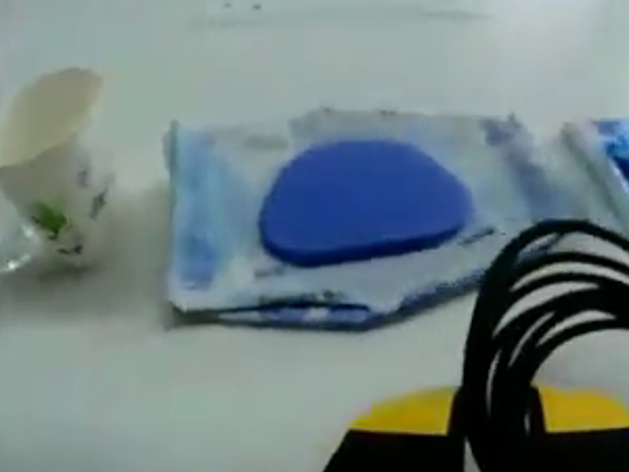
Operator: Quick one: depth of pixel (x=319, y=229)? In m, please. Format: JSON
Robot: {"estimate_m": 0.221}
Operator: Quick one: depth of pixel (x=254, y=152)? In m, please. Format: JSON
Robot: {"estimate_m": 0.254}
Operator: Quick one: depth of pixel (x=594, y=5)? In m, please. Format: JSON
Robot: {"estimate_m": 0.451}
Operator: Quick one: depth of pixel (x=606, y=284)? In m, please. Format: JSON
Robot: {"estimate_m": 0.134}
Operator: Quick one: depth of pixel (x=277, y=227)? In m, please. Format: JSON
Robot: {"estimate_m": 0.223}
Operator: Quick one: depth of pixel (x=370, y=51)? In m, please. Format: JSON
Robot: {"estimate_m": 0.348}
